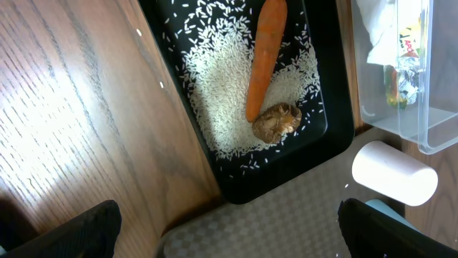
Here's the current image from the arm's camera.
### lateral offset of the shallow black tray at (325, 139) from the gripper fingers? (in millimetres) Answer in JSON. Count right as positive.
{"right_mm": 134}

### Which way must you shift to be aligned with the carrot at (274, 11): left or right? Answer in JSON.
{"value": "right"}

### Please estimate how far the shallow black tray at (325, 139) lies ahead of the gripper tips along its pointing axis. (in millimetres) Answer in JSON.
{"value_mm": 219}

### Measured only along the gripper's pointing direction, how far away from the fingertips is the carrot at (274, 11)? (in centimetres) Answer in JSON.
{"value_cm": 19.3}

